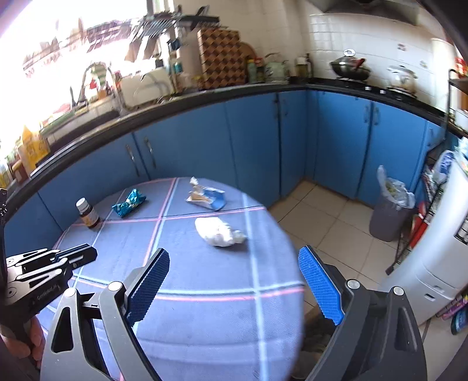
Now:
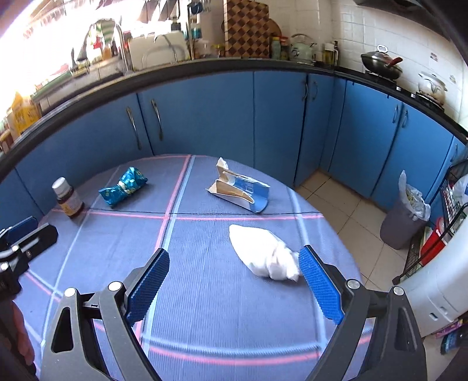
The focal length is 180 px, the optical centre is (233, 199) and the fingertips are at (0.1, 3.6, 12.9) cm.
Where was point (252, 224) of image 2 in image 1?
[211, 216]
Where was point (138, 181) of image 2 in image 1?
[140, 198]
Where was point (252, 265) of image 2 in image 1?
[206, 238]
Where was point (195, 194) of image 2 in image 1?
[178, 203]
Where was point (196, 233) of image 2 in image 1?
[177, 226]
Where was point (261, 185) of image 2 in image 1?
[218, 191]
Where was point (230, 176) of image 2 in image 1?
[199, 189]
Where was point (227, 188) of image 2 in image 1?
[197, 196]
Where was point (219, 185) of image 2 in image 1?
[192, 195]
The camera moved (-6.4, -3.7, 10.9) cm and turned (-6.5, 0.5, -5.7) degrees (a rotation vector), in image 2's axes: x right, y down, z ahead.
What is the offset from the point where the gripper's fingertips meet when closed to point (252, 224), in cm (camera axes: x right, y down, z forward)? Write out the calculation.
In image 1: (211, 216)
Lens distortion: small
With the camera's turn undone = (211, 216) rotated by (6.5, -0.5, 5.7) degrees = (209, 193)
Parallax in x = 209 - 252 = -43 px
Pixels from centre = 209 - 233 = -24 px
Depth = (focal length × move right - pixels from centre × move ahead) / parallax = (180 × (-6.4) - (-24) × 10.9) / (-43) = (-1152 - (-261.6)) / (-43) = -890.4 / (-43) = 20.7 cm
Right of the camera = (x - centre x) × depth / focal length = (252 - 233) × 20.7 / 180 = 2.2 cm
Down from the camera = (y - centre y) × depth / focal length = (224 - 199) × 20.7 / 180 = 2.9 cm
From the fingertips = (right, down, depth) - fingertips = (2.2, 2.9, 20.7) - (0.1, 3.6, 12.9) = (2.1, -0.7, 7.8) cm
Would the fingertips close on that exact spot? no
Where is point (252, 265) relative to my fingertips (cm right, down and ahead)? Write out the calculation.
In image 1: (206, 238)
Lens distortion: small
With the camera's turn undone = (206, 238) rotated by (6.5, -0.5, 5.7) degrees = (202, 214)
Parallax in y = 214 - 265 = -51 px
Pixels from centre = 214 - 199 = 15 px
Depth = (focal length × move down - pixels from centre × move ahead) / parallax = (180 × (-3.7) - 15 × 10.9) / (-51) = (-666 - 163.5) / (-51) = -829.5 / (-51) = 16.3 cm
Right of the camera ≈ 1.8 cm
Down from the camera ≈ 6.3 cm
From the fingertips = (right, down, depth) - fingertips = (1.8, 6.3, 16.3) - (0.1, 3.6, 12.9) = (1.7, 2.7, 3.4) cm
Would the fingertips close on that exact spot? no
